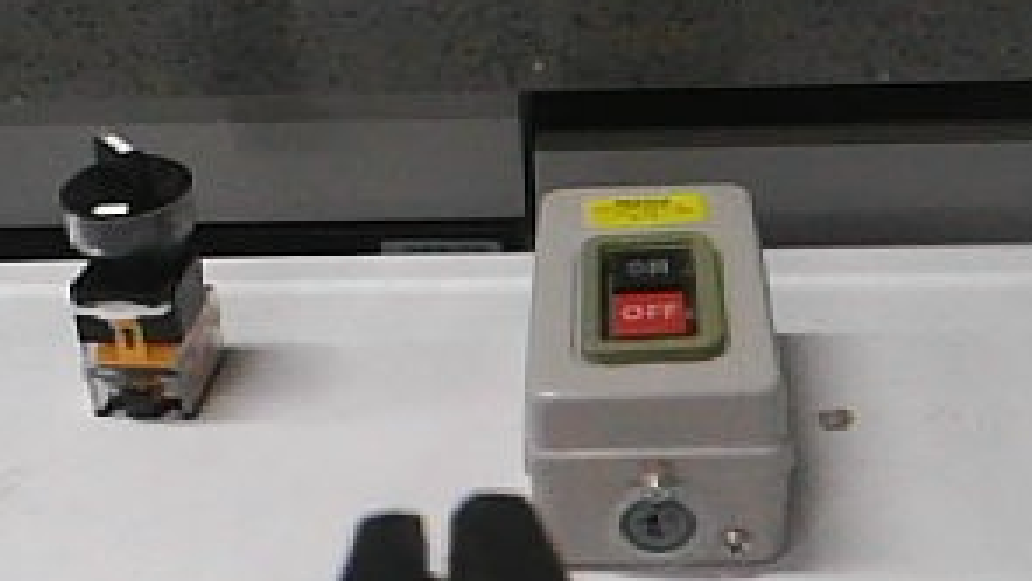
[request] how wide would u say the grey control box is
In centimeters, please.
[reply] Around 5.5 centimetres, I'd say.
